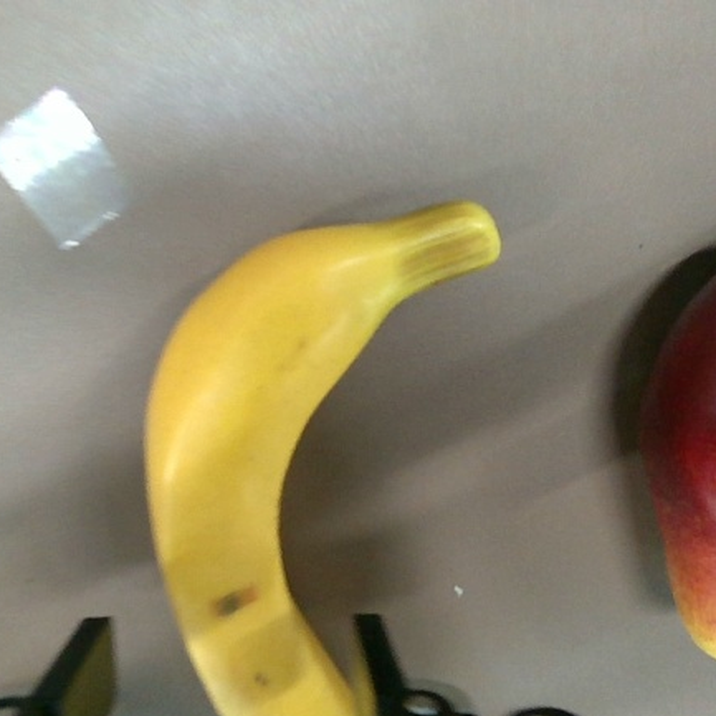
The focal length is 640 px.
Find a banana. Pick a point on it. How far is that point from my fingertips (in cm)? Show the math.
Where the fingertips would meet: at (234, 646), depth ≈ 16.4 cm
Banana: at (275, 331), depth ≈ 14.8 cm
Forward = object depth - fingertip depth = 14.8 - 16.4 = -1.6 cm
Right of the fingertips ≈ 1.0 cm
Down from the fingertips ≈ -7.9 cm
Straight-line distance = sqrt(forward^2 + right^2 + down^2) = sqrt((-1.6)^2 + 1.0^2 + (-7.9)^2) = 8.1 cm
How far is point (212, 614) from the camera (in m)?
0.162
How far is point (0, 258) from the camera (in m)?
0.163
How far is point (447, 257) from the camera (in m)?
0.153
